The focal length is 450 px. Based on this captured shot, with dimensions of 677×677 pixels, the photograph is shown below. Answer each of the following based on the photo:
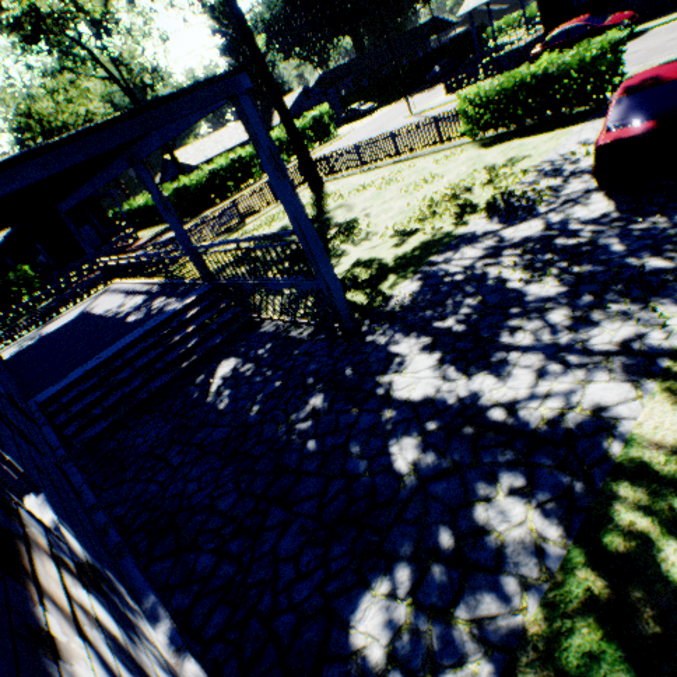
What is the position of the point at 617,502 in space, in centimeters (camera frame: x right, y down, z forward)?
(236, 139, 368)

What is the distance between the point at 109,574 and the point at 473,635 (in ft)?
9.29

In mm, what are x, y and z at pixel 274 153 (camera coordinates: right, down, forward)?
(-969, -2824, 7003)

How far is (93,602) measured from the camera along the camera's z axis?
252 cm

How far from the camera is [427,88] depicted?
5016cm

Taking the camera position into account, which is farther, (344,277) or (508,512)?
(344,277)

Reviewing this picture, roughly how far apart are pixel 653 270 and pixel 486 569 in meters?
4.89

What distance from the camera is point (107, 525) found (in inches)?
180

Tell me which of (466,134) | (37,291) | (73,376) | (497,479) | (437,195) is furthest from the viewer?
(37,291)

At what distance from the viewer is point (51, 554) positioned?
8.43 ft

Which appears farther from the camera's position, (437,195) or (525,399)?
(437,195)

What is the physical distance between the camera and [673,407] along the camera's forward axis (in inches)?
166

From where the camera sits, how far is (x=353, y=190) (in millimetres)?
19595

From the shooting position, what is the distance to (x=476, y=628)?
10.9ft

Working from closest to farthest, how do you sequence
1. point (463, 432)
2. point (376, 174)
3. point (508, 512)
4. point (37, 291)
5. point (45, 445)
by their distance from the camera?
1. point (508, 512)
2. point (463, 432)
3. point (45, 445)
4. point (376, 174)
5. point (37, 291)

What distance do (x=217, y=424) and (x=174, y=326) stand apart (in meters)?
3.71

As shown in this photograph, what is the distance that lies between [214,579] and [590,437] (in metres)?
4.21

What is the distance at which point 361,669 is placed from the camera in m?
3.41

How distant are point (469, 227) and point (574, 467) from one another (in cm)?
736

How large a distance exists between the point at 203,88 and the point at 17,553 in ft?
19.6

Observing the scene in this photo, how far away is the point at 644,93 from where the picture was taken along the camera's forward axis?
312 inches

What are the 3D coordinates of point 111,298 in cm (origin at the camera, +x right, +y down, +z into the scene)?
(-828, -143, 1655)

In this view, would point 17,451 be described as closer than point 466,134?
Yes
